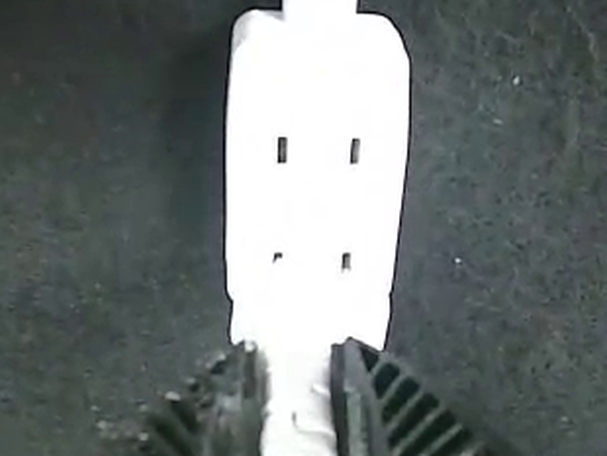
Estimate the true distance between the white two-prong plug at (296, 419) and point (171, 222).
Answer: Around 5.3cm.
What distance is point (171, 222) from the camera at?
Answer: Close to 16.6cm.
camera to point (165, 255) distance pls
Answer: Approximately 16.9cm.
